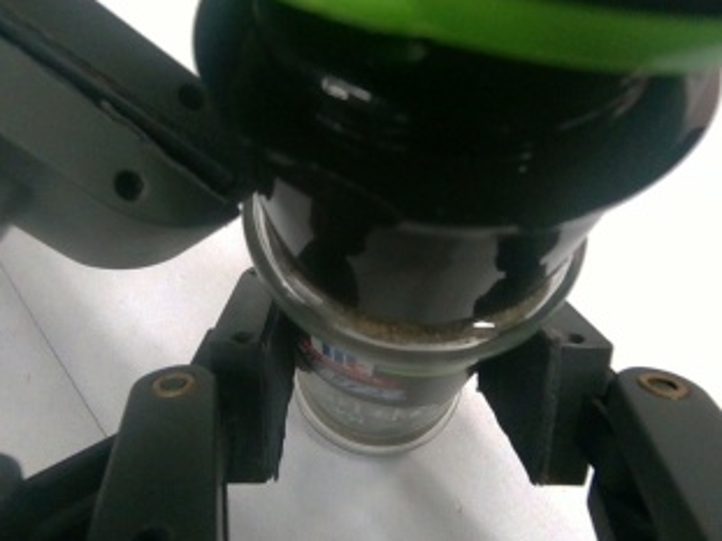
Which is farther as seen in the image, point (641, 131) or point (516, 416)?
point (516, 416)

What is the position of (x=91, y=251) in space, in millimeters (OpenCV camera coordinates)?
(-32, -2, 58)

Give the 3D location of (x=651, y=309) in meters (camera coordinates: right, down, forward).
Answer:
(0.080, 0.011, 0.143)

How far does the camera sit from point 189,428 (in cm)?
5.0

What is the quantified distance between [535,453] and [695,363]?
8.9cm

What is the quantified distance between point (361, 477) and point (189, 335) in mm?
58

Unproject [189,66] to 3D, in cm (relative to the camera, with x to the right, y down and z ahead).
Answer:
(-6.4, -7.6, 18.5)

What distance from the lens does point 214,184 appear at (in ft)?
0.193

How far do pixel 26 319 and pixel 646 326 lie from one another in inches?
6.70

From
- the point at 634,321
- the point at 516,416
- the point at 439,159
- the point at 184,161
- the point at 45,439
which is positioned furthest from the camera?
the point at 634,321

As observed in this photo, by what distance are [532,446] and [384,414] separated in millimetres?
22

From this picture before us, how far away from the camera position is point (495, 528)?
0.115 metres

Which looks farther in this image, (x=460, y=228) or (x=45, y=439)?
(x=45, y=439)

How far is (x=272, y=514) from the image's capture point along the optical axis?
11.4 centimetres

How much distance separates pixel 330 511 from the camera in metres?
0.115

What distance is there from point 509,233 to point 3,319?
150 mm

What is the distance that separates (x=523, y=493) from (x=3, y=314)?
14.4 cm

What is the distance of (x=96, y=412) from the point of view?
0.124 m

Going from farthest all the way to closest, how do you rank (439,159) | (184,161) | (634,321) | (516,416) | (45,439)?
(634,321) > (45,439) > (516,416) > (184,161) > (439,159)

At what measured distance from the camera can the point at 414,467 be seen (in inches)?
4.75

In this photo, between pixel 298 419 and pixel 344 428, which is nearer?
pixel 344 428

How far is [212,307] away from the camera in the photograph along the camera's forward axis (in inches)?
5.47

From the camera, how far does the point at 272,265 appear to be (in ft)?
0.169
